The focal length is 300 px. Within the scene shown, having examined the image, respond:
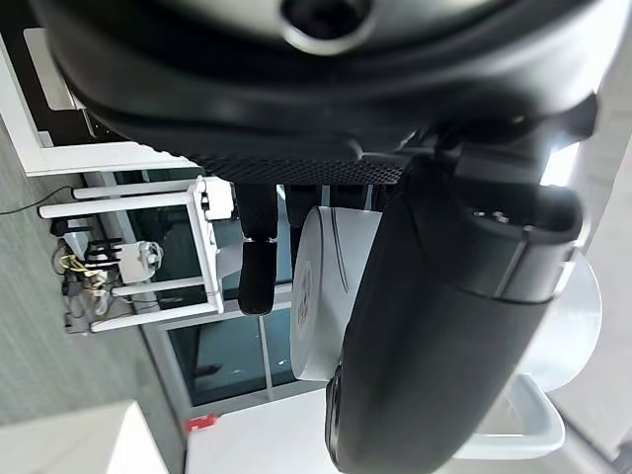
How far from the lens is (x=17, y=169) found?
121.4 cm

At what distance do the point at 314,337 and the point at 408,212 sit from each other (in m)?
0.06

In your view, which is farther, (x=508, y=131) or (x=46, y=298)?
(x=46, y=298)

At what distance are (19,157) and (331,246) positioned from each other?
69.92 inches

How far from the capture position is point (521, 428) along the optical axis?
0.395 ft

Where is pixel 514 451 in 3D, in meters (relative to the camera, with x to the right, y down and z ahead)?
(0.068, 0.075, 0.110)

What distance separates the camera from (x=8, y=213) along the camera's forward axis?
1.14 metres

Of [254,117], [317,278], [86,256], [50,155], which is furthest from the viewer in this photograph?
[86,256]

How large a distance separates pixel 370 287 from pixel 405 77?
0.146 feet

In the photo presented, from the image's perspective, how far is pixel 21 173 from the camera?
1237 mm

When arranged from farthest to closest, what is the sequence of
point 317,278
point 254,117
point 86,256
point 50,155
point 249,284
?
point 86,256 → point 50,155 → point 249,284 → point 317,278 → point 254,117

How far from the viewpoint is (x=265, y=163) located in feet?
0.29

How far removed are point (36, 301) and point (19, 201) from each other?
41.6cm

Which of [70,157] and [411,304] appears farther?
[70,157]

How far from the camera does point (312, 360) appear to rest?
106 millimetres

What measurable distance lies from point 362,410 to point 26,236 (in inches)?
67.53

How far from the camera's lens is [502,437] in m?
0.11

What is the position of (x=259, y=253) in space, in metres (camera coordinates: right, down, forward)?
(-0.036, 0.003, 0.150)

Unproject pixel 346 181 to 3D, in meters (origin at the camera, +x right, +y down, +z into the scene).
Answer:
(0.005, -0.021, 0.094)

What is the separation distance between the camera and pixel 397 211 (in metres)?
0.07

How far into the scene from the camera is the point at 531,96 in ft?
0.16

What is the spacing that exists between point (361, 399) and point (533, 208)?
60 millimetres

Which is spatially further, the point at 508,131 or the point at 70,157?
the point at 70,157
